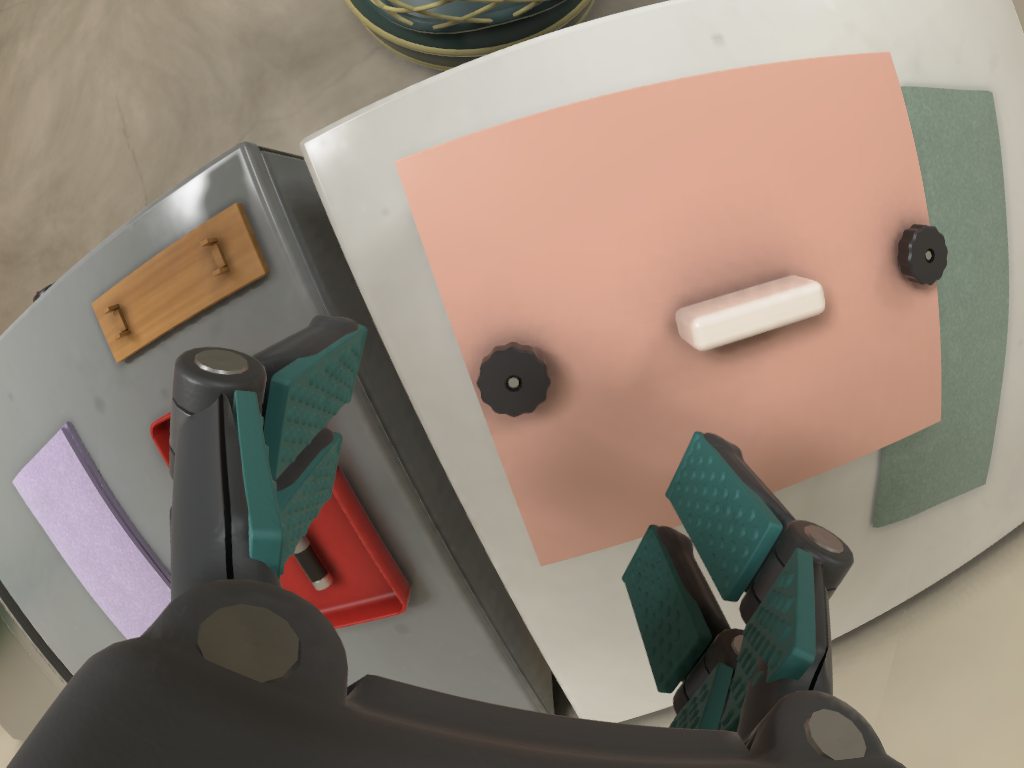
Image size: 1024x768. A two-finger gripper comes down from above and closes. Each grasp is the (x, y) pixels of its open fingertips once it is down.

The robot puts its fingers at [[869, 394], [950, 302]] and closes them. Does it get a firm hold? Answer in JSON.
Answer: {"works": false, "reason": "misses"}

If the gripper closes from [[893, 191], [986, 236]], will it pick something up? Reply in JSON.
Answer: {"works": false, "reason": "misses"}

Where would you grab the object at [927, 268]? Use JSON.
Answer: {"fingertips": [[909, 303], [917, 201]]}

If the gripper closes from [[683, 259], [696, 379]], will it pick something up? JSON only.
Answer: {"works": true}

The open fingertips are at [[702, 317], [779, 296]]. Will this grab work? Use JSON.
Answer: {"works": false, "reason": "too_narrow"}

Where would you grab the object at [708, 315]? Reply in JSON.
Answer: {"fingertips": [[733, 264], [749, 347]]}

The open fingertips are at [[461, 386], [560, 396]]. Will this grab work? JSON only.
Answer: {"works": true}

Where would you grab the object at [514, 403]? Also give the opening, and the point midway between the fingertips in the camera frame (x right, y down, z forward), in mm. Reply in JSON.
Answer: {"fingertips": [[452, 374], [574, 374]], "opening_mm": 50, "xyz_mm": [1, -4, 215]}

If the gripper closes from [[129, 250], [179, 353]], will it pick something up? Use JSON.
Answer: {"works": true}

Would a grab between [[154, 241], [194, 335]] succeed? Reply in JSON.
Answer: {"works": true}

